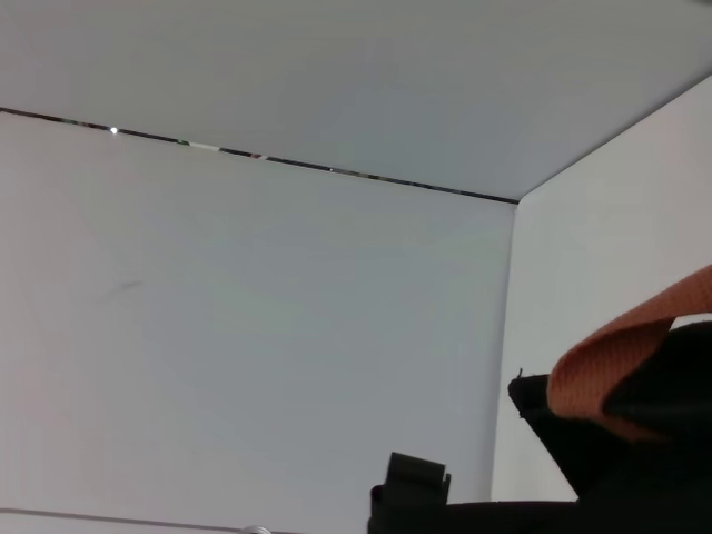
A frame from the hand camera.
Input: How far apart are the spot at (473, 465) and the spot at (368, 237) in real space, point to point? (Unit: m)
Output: 0.279
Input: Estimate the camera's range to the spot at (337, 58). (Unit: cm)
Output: 51.9
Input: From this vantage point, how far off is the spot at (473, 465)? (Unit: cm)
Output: 74.9
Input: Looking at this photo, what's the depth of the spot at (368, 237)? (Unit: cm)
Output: 76.4
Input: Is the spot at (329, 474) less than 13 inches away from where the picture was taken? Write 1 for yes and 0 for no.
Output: 0
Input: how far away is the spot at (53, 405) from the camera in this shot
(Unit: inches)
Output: 26.4
